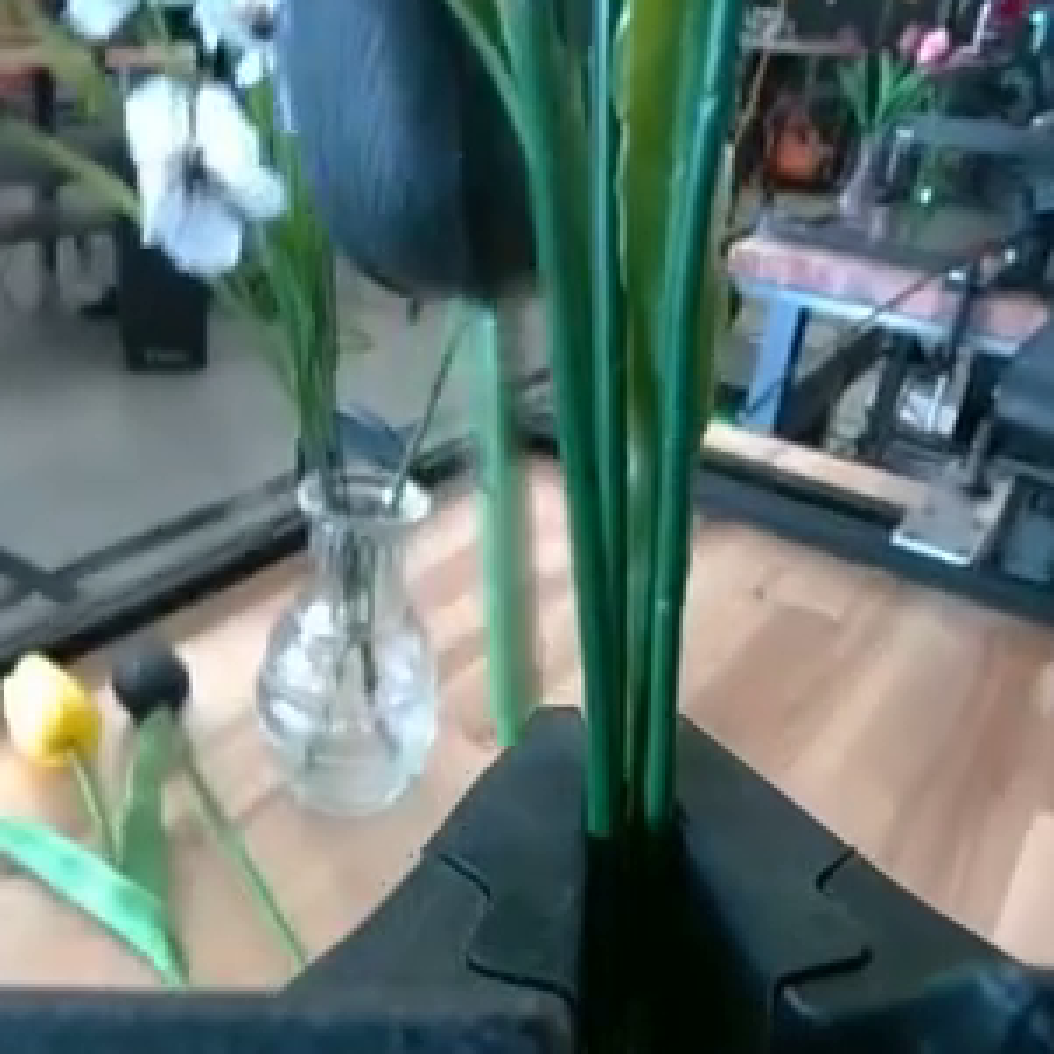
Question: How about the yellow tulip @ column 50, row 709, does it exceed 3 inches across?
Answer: no

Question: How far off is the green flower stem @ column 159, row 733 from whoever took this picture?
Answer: 18.9 inches

